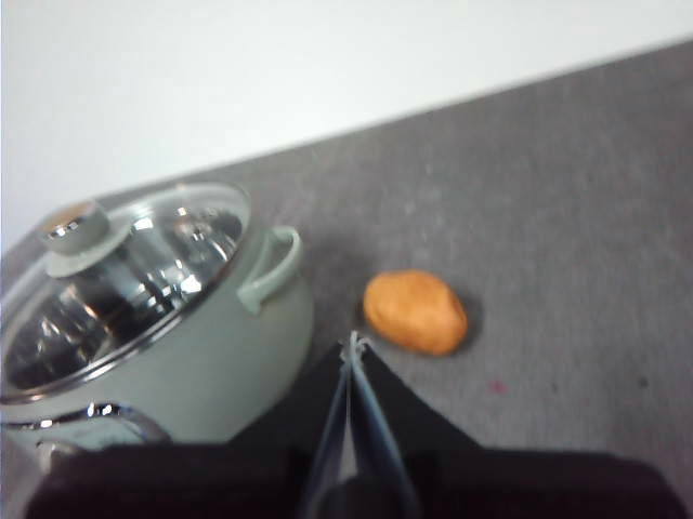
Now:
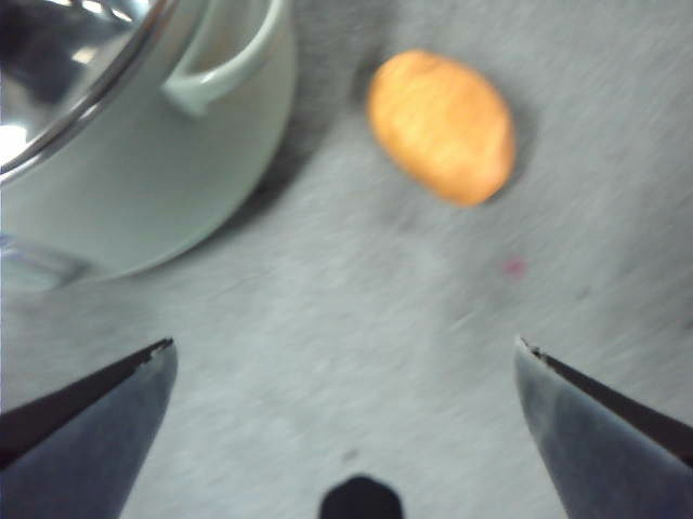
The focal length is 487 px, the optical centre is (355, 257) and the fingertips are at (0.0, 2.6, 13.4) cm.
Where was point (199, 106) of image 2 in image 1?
[256, 304]
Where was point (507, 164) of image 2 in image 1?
[462, 318]
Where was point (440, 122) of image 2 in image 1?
[406, 296]
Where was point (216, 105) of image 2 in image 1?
[266, 306]
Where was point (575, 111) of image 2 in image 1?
[502, 290]
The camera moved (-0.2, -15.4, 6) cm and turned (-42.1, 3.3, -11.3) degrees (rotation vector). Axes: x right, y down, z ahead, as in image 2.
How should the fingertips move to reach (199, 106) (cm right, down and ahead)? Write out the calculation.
In image 1: (256, 304)
Lens distortion: small
With the camera's turn undone = (256, 304) rotated by (42.1, -3.3, 11.3) degrees = (229, -138)
Disparity in y = -138 − 106 = -244 px
Pixels from centre = -138 − 257 = -395 px
Depth = (focal length × move down − pixels from centre × move ahead) / disparity = (487 × (-15.4) − (-395) × 6) / (-244) = (-7499.8 − (-2370)) / (-244) = -5129.8 / (-244) = 21.0 cm
Right of the camera = (x − centre x) × depth / focal length = (199 − 355) × 21.0 / 487 = -6.7 cm
Down from the camera = (y − centre y) × depth / focal length = (106 − 257) × 21.0 / 487 = -6.5 cm
From the fingertips = (right, down, depth) − fingertips = (-6.7, -6.5, 21.0) − (0.0, 2.6, 13.4) = (-6.7, -9.1, 7.6) cm
Would closing now pinch that exact spot? no
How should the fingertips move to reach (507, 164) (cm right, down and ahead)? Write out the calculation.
In image 1: (462, 318)
Lens distortion: small
With the camera's turn undone = (462, 318) rotated by (42.1, -3.3, 11.3) degrees = (474, -55)
Disparity in y = -55 − 164 = -219 px
Pixels from centre = -55 − 257 = -312 px
Depth = (focal length × move down − pixels from centre × move ahead) / disparity = (487 × (-15.4) − (-312) × 6) / (-219) = (-7499.8 − (-1872)) / (-219) = -5627.8 / (-219) = 25.7 cm
Right of the camera = (x − centre x) × depth / focal length = (507 − 355) × 25.7 / 487 = 8.0 cm
Down from the camera = (y − centre y) × depth / focal length = (164 − 257) × 25.7 / 487 = -4.9 cm
From the fingertips = (right, down, depth) − fingertips = (8.0, -4.9, 25.7) − (0.0, 2.6, 13.4) = (8.0, -7.5, 12.3) cm
Would closing now pinch that exact spot? no
